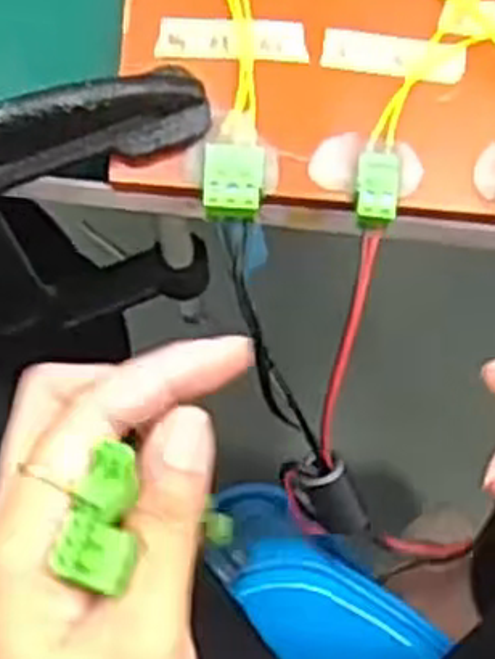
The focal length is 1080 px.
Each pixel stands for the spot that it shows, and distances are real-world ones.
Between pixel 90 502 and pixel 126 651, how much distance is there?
40 millimetres

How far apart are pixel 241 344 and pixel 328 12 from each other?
109 millimetres

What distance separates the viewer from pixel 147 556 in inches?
11.10

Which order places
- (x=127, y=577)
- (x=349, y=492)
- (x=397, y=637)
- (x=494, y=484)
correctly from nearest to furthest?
(x=127, y=577) < (x=494, y=484) < (x=349, y=492) < (x=397, y=637)

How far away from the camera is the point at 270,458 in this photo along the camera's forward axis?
40.39 inches

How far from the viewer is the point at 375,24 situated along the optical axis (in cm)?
33.7

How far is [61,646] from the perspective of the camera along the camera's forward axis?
0.28 metres

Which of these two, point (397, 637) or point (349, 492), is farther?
point (397, 637)

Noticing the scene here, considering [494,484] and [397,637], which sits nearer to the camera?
[494,484]

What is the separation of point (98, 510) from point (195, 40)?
0.15 m

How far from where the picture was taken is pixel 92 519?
0.916 feet

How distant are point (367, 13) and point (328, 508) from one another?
157 millimetres

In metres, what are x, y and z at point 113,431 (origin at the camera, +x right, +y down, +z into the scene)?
(-0.036, 0.028, 0.291)

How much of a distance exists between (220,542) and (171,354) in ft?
0.85

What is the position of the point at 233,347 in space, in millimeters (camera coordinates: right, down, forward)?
(-4, 6, 305)

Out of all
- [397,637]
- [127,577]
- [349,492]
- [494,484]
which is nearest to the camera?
[127,577]

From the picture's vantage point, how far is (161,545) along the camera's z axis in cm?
28.4

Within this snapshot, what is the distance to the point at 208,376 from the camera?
301mm

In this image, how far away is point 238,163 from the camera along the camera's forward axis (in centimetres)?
31.8

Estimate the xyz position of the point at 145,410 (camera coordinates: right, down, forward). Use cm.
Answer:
(-2.8, 2.2, 29.5)

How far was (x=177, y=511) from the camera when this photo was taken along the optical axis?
0.29 meters

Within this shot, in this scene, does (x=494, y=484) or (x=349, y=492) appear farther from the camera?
(x=349, y=492)
